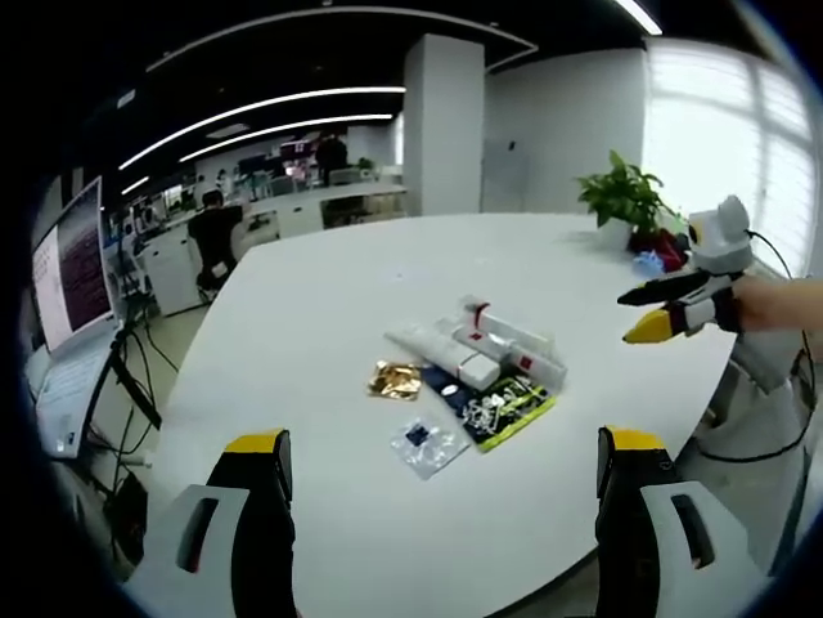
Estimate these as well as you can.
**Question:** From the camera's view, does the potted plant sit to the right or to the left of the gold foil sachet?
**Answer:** Right.

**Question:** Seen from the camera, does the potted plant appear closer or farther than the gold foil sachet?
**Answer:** Farther.

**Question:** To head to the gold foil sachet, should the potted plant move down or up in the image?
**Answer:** Down.

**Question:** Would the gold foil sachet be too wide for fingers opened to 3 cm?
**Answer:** Yes.

